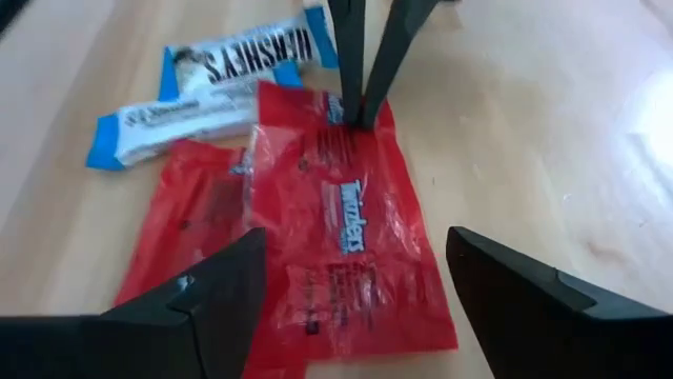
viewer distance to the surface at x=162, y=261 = 0.112 m.
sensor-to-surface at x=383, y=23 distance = 0.192 m.
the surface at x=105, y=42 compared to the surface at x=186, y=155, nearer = The surface at x=186, y=155.
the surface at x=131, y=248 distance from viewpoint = 0.123 m.
